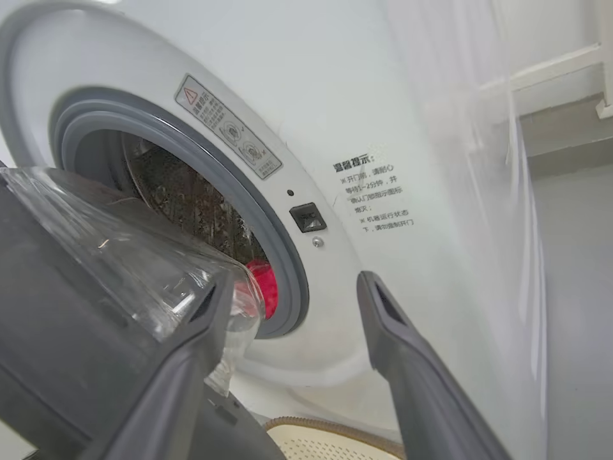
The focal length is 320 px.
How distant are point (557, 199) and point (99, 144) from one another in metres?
0.872

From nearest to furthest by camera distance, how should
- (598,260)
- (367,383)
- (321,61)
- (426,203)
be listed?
1. (321,61)
2. (426,203)
3. (367,383)
4. (598,260)

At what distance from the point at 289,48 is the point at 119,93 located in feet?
0.516

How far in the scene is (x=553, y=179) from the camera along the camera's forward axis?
752mm

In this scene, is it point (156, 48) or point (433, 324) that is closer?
point (156, 48)

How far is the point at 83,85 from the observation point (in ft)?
0.736

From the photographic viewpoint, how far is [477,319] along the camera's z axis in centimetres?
19.0

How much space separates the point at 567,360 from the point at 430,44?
536 mm

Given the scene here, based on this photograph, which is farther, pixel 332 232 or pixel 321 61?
pixel 332 232

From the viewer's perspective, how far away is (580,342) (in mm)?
480

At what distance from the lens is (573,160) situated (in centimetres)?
72.6

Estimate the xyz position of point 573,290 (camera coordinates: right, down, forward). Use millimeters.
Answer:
(450, 102, 543)

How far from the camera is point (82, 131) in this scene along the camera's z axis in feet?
0.865

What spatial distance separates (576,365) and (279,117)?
0.564 m

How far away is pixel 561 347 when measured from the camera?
486 mm

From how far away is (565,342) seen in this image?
19.26 inches

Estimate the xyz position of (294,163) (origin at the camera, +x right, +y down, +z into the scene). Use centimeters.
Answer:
(-0.8, -4.2, 19.3)

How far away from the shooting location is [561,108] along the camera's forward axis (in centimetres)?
81.0

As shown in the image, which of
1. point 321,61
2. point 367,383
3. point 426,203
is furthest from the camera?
point 367,383

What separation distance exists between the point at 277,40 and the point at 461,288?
15.8 centimetres

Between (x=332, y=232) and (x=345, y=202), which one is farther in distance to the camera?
(x=332, y=232)

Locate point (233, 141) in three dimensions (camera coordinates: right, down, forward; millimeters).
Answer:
(-49, -59, 203)

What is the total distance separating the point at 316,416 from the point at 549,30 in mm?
920
